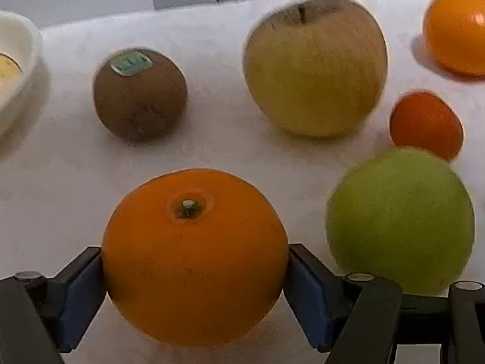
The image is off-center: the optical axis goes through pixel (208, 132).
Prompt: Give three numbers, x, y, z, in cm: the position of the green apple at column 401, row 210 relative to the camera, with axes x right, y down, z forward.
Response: (6.6, 2.1, 14.9)

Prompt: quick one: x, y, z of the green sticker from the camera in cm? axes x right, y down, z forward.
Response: (-3.6, -4.1, 25.0)

